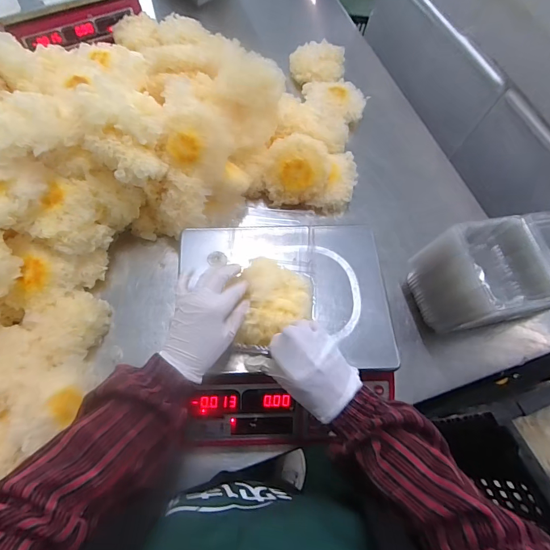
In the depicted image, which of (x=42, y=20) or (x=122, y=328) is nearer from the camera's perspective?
(x=122, y=328)

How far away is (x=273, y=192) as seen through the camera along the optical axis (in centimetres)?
68.6

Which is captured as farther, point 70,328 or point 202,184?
point 202,184

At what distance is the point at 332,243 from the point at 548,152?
696mm

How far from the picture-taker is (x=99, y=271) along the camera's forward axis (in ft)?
1.94

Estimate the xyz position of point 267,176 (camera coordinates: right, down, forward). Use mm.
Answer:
(-16, -183, 680)

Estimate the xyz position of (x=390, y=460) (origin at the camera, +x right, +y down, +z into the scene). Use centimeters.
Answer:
(11.1, 18.1, 36.9)

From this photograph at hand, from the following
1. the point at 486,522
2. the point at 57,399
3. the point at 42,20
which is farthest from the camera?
the point at 42,20

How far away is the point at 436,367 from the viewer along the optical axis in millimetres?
620

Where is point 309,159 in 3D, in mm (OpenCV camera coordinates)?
(58, -203, 649)

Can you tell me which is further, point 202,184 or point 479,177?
point 479,177

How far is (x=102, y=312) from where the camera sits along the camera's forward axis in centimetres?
55.7

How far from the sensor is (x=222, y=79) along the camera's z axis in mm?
620

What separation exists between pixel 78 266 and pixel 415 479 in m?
0.53

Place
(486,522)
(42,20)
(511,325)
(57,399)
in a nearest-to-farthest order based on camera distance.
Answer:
(486,522), (57,399), (511,325), (42,20)

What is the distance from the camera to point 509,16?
90.4cm

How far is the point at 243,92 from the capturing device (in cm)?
61.5

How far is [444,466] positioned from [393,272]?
0.37m

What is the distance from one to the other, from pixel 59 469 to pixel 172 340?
0.516 feet

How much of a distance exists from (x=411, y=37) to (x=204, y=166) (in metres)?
0.95

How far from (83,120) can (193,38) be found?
41.5 cm

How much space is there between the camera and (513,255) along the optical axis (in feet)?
1.89

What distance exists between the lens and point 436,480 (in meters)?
0.35
